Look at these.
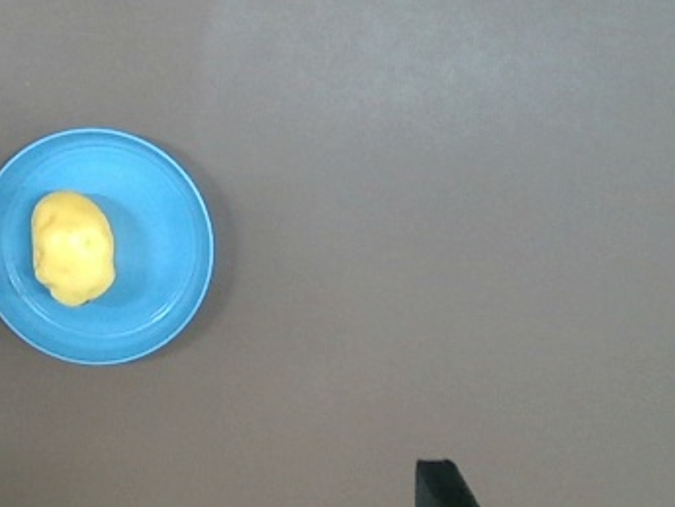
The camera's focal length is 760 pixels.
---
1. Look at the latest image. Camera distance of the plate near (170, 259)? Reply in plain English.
In camera coordinates, the plate near (170, 259) has a depth of 62.1 cm.
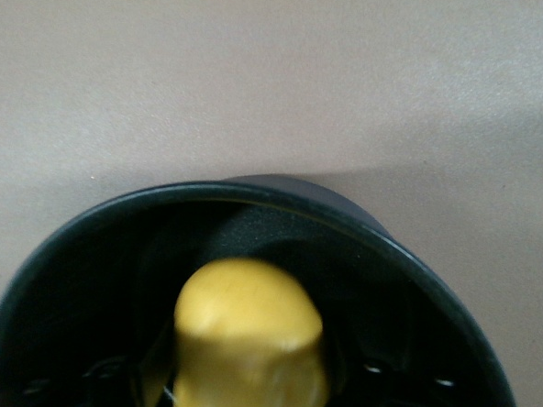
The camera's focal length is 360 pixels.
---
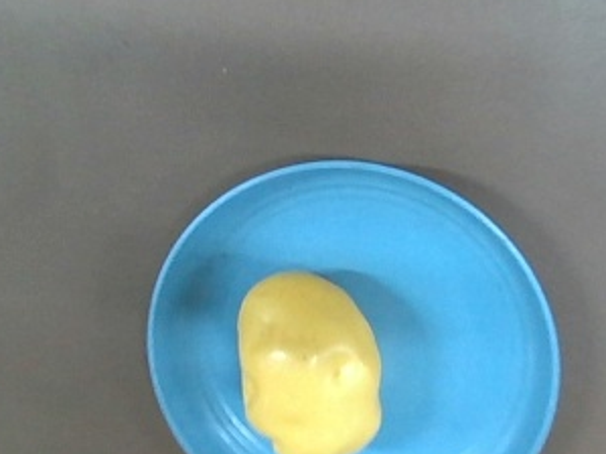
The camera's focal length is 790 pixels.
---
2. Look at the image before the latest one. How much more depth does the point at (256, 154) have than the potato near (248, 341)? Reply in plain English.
How much farther the point at (256, 154) is than the potato near (248, 341) from the camera: 5.0 cm.
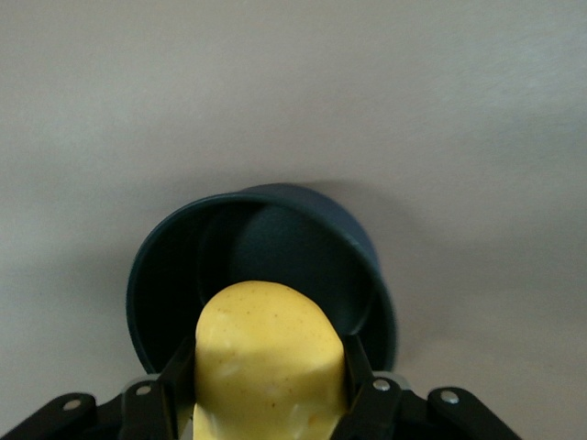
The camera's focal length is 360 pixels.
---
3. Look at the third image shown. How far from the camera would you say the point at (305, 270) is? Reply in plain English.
The camera sees the point at (305, 270) at a depth of 37.2 cm.
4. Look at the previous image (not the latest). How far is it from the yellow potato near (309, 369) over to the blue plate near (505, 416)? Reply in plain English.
From the yellow potato near (309, 369) to the blue plate near (505, 416) it is 10.0 cm.
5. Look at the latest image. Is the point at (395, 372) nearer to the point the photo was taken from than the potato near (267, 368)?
No
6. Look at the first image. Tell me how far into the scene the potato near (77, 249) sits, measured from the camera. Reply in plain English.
The z-distance from the camera to the potato near (77, 249) is 56.8 cm.
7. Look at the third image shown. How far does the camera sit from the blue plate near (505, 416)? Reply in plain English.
Measured from the camera, the blue plate near (505, 416) is 35.8 cm away.
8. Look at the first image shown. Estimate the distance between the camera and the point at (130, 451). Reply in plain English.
As far as I can tell, the point at (130, 451) is 65.9 cm from the camera.
